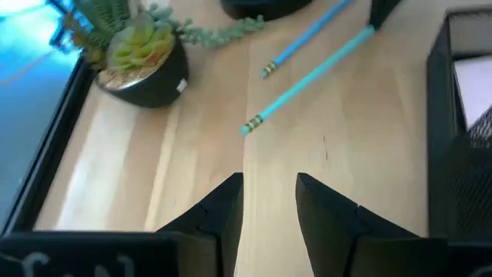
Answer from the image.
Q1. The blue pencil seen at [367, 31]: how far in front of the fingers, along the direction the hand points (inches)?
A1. 7.2

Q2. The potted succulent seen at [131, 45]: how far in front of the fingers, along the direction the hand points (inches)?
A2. 6.1

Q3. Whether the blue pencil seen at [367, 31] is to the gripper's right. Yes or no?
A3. Yes.

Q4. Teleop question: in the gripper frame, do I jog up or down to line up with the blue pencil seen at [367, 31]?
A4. up

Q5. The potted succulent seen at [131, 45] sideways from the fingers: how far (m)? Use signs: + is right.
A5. -0.122

